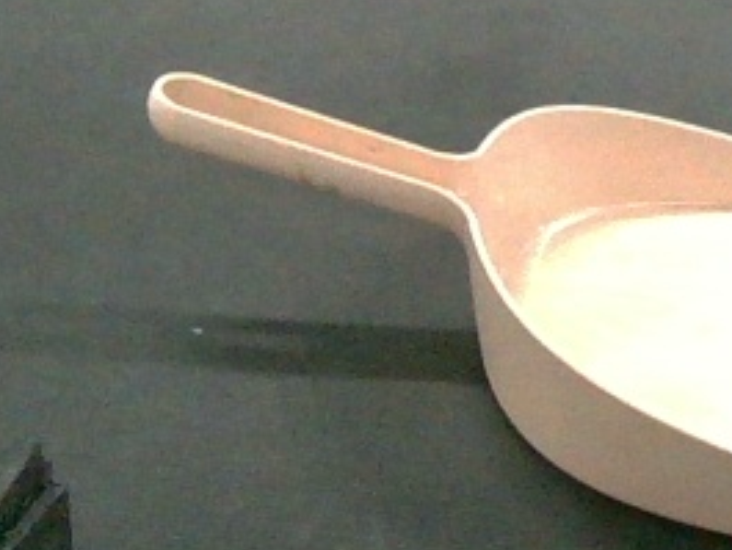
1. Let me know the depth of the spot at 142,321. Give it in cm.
46.6 centimetres.
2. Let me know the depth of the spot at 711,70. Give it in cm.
70.5 centimetres.
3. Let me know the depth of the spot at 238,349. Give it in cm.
45.0 centimetres.
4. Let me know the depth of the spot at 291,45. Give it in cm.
72.4 centimetres.
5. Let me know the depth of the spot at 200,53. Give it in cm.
70.2 centimetres.
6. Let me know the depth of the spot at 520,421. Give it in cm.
39.0 centimetres.
